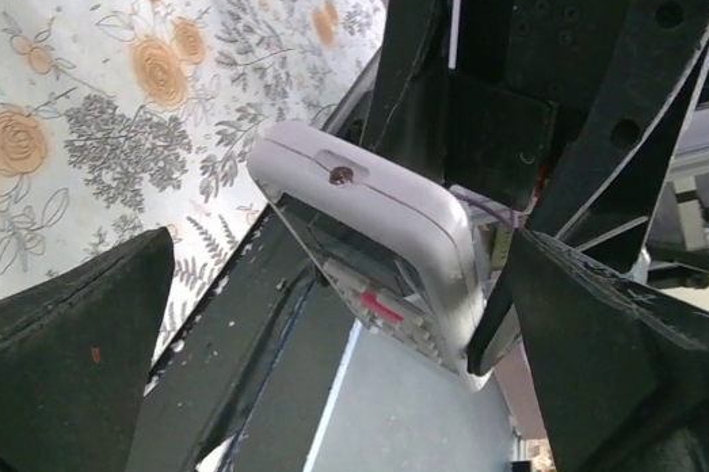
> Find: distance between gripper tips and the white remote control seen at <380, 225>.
3.4 cm
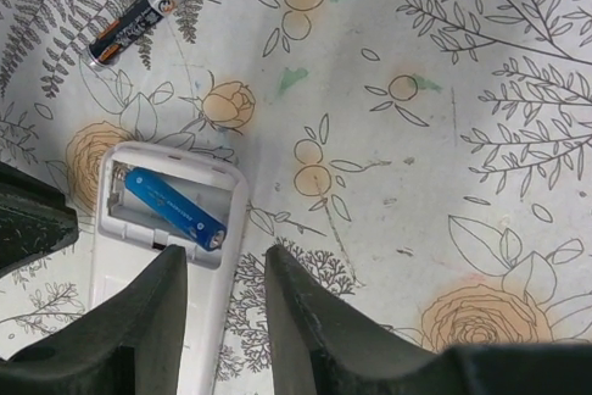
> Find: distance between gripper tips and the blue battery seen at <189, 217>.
3.0 cm
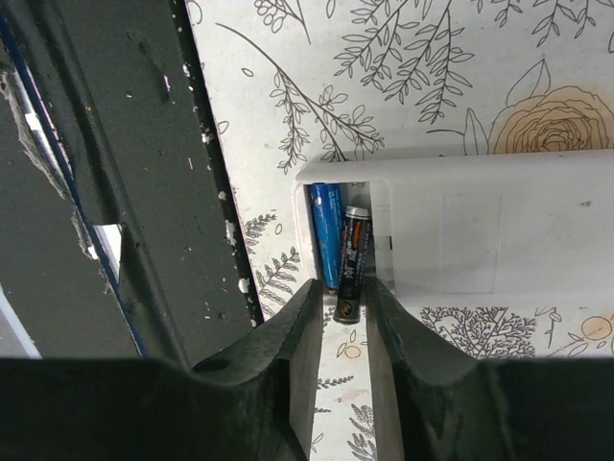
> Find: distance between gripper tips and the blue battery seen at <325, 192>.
3.5 cm
